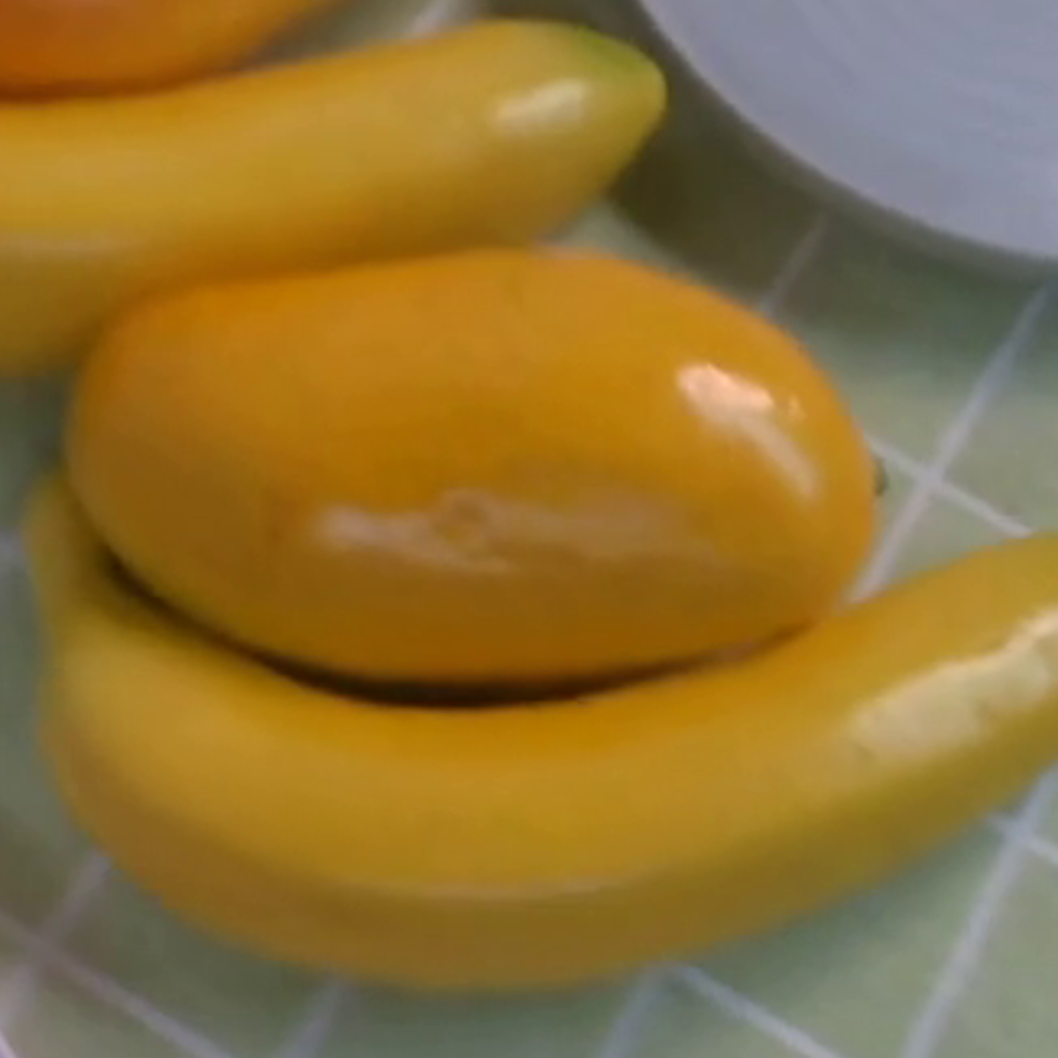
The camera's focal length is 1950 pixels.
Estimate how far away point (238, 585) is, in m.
0.270
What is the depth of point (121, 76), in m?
0.307
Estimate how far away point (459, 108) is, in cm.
30.8
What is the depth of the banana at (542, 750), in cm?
27.9
